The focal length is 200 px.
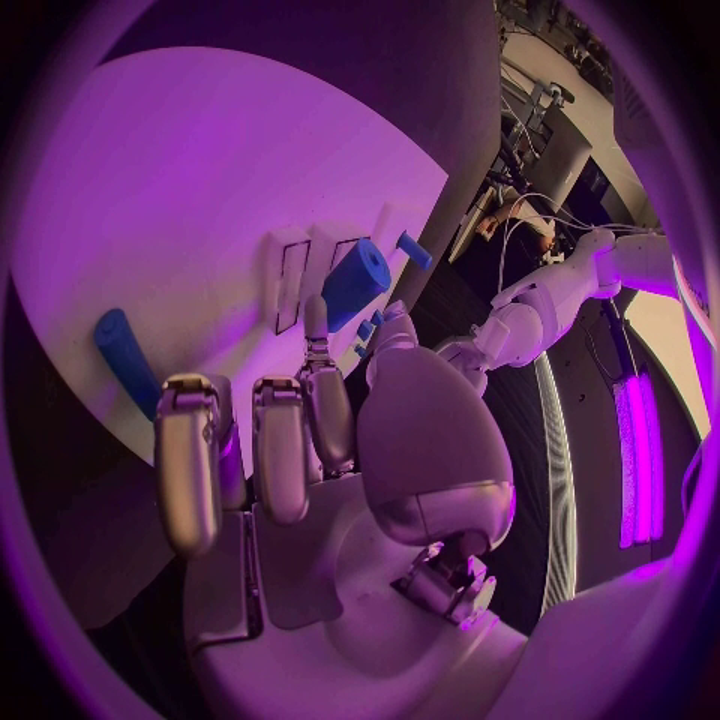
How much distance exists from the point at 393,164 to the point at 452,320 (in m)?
1.690

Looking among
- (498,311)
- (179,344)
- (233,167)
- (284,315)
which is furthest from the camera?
(498,311)

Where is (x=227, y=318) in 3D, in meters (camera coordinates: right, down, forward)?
(-0.070, -0.018, 0.099)

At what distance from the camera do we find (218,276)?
0.263 ft

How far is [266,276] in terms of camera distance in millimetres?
104

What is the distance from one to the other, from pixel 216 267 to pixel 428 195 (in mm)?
248

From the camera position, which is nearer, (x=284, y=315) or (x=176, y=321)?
(x=176, y=321)

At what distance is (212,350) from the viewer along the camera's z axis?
101 millimetres

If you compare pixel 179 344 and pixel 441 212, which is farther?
pixel 441 212

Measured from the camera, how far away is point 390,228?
0.181 m

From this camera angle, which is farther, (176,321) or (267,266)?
(267,266)

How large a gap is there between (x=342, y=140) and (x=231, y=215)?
6.7 centimetres

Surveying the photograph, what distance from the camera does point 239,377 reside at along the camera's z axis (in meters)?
0.136

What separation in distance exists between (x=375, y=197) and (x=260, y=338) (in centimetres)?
12.4

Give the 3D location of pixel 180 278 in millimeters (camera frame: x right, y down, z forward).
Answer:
(-73, -27, 64)

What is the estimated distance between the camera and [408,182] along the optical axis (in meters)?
0.161

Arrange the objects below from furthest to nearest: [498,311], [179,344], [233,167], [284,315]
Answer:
[498,311], [284,315], [179,344], [233,167]

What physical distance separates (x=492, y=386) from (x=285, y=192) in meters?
1.812

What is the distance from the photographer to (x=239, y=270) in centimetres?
8.8

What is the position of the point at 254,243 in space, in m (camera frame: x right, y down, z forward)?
(-0.049, -0.046, 0.087)

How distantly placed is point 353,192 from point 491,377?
1.793 meters

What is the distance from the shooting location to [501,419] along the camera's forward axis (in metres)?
1.280

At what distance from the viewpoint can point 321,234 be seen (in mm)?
108
